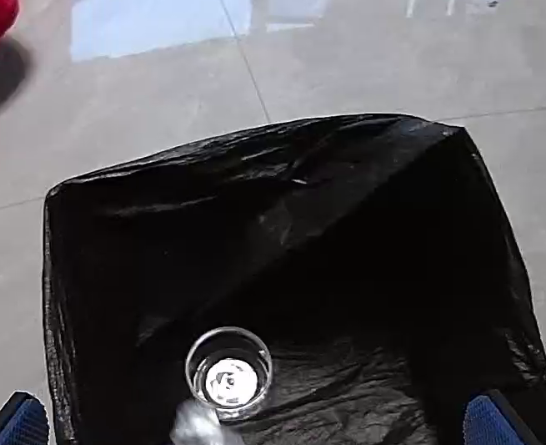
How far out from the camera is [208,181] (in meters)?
0.407

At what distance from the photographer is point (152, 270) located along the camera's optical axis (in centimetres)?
43.4

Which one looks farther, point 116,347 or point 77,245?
point 116,347

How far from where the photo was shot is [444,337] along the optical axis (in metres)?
0.418

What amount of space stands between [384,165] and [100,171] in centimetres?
21.2

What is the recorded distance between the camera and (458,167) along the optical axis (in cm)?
33.6

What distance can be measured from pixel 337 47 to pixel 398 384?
1.817 feet

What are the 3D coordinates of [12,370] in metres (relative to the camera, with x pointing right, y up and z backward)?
(-0.286, -0.157, -0.498)

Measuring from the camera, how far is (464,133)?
0.322 m

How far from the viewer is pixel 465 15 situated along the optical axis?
2.941ft

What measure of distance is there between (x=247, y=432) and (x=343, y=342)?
0.133 meters

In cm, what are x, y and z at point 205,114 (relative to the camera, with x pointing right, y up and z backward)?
(-9.4, 15.3, -71.4)

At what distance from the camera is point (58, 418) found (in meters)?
0.274

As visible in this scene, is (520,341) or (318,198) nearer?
(520,341)

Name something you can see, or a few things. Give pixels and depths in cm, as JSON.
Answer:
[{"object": "black-lined square bin", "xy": [494, 236], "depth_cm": 33.1}]

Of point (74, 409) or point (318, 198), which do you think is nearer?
point (74, 409)

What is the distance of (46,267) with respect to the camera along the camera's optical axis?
33.0 centimetres

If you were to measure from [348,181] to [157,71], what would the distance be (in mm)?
489
